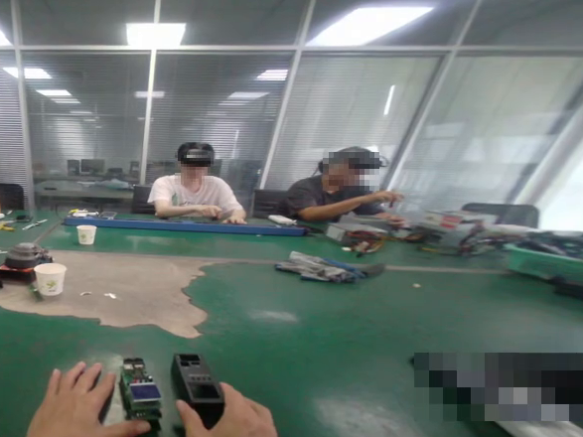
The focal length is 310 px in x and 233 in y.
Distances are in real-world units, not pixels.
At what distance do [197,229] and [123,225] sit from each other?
1.160 feet

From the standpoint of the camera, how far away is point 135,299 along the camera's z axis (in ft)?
2.127

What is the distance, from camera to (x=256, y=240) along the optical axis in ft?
5.003

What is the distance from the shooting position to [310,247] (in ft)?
5.211

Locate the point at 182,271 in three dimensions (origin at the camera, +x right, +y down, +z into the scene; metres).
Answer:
(-0.280, 0.202, 0.910)

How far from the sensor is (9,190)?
1455 millimetres

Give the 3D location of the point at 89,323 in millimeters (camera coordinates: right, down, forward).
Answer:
(-345, 266, 492)

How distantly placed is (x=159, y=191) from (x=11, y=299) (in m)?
1.387

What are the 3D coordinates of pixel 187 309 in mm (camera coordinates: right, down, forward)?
(-195, 263, 663)

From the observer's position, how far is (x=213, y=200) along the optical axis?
205.7cm

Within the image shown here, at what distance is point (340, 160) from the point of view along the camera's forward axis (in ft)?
8.681

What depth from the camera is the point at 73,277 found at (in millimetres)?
678

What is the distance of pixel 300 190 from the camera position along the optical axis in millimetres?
2385

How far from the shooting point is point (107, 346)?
43.7cm
